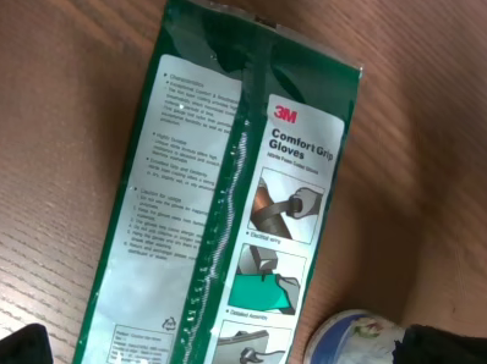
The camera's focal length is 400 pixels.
the green glove pack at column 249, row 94 along-axis offset from the jaw tips:
17.6 cm.
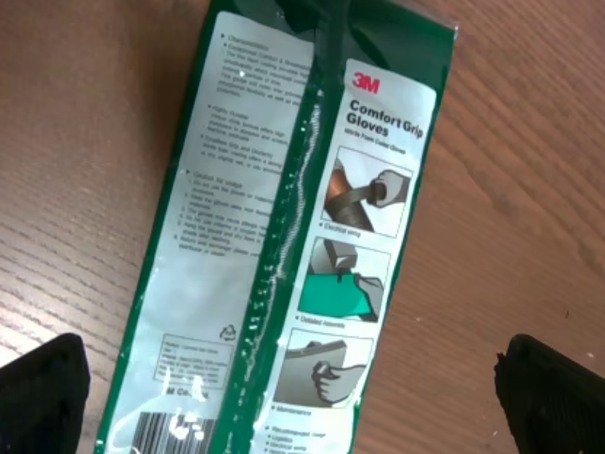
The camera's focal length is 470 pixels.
the green glove pack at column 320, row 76 along-axis offset from the jaw tips:
17.1 cm.
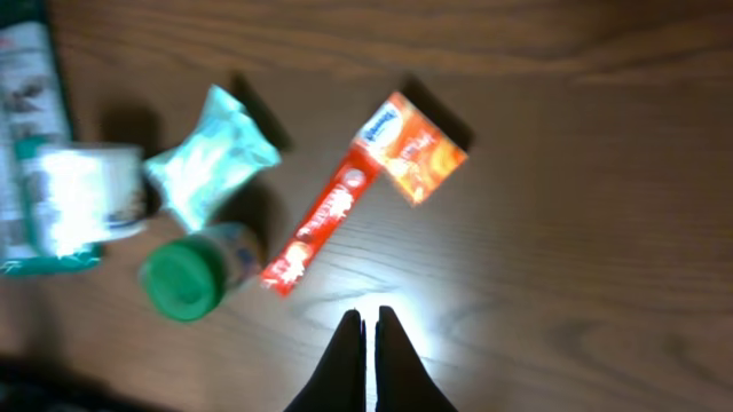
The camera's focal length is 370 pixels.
the pale green wipes pouch along-axis offset from the jaw tips:
23.7 cm.
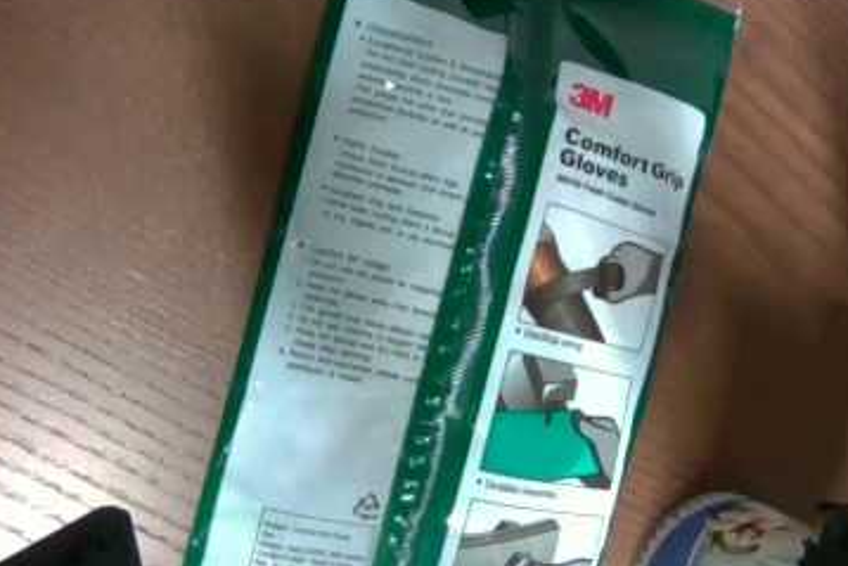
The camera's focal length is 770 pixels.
the green glove pack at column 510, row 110 along-axis offset from the jaw tips:
16.8 cm.
